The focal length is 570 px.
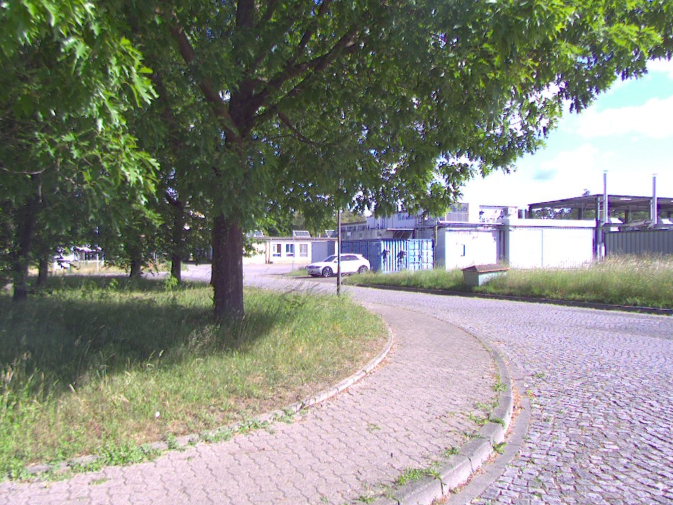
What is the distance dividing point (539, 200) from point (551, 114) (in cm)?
5927

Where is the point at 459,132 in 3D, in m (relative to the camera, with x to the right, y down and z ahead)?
(1.50, -1.43, 7.34)

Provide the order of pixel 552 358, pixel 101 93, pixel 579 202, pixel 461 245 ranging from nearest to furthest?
pixel 101 93, pixel 552 358, pixel 461 245, pixel 579 202

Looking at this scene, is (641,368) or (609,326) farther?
(609,326)

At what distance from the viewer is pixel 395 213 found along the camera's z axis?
333 inches

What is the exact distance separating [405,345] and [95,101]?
671cm

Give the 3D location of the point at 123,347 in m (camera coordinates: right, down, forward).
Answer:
(-2.60, 1.11, 6.63)

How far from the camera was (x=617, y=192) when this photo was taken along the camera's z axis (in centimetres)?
6001

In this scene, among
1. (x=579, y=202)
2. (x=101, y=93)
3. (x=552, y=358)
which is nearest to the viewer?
(x=101, y=93)

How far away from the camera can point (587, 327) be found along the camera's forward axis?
41.3ft

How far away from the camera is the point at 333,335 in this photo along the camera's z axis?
863 centimetres

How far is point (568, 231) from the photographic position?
51.1 meters

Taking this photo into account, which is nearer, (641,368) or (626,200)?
(641,368)

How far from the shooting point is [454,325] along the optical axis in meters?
12.0

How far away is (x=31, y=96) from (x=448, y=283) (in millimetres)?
23893

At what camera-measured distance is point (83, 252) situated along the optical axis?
21.2m

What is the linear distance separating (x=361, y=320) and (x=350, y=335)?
4.42 ft

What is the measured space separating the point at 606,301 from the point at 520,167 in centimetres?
1137

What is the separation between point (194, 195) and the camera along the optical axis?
5.54 meters

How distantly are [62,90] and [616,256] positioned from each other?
951 inches

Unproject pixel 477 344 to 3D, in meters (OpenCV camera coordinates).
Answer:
(2.20, 1.41, 9.43)

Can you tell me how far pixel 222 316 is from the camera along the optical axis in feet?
28.2

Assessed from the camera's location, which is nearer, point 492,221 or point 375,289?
point 375,289
